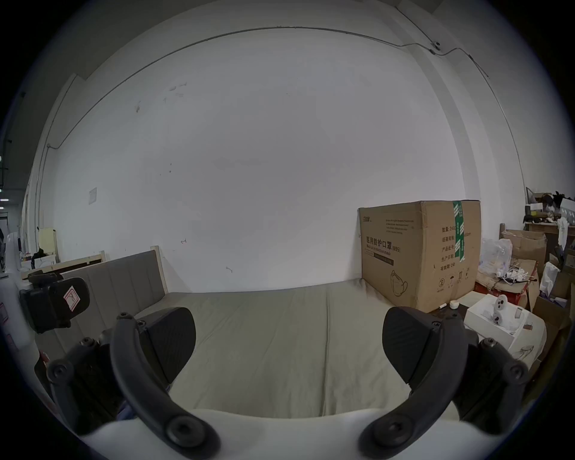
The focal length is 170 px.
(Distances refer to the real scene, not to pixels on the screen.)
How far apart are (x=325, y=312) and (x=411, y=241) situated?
1.680 ft

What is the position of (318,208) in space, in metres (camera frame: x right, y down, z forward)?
(0.203, -0.146, 1.106)

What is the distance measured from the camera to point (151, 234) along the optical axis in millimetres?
1098

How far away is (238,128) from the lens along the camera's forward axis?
1059mm

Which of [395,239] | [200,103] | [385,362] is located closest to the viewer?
[385,362]

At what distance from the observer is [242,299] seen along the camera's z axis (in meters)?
0.982

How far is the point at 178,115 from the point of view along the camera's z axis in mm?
1035

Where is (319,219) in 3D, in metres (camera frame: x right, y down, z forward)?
(0.210, -0.070, 1.111)

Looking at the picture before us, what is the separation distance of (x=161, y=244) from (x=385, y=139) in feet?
6.402

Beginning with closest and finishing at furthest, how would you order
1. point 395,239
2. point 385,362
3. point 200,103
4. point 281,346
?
point 385,362
point 281,346
point 395,239
point 200,103

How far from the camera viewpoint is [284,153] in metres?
1.078

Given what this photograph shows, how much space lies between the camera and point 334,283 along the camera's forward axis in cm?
111.1

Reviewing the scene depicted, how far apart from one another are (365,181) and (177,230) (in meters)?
1.416

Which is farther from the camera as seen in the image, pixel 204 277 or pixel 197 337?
pixel 204 277

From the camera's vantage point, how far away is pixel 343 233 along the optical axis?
3.678 feet

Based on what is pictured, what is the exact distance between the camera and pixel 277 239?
1.115 metres

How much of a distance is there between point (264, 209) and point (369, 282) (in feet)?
2.785

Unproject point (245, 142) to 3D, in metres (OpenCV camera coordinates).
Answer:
(-0.295, -0.618, 1.068)

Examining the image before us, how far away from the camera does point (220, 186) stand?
3.566ft

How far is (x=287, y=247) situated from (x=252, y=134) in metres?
0.837

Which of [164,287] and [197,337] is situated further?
[164,287]

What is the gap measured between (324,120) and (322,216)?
71.6 cm

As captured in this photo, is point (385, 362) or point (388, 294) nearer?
point (385, 362)
